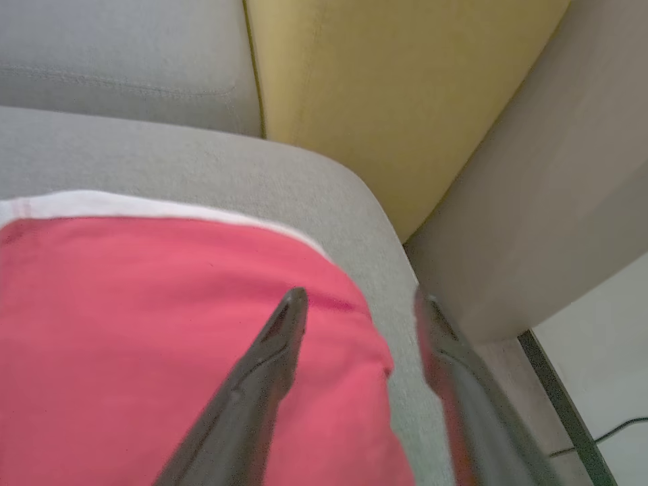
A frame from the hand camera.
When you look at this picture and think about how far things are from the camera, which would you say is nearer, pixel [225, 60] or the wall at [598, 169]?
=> The wall at [598, 169]
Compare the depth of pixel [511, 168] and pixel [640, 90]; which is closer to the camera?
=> Pixel [640, 90]
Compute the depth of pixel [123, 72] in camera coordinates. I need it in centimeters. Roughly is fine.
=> Roughly 41 cm
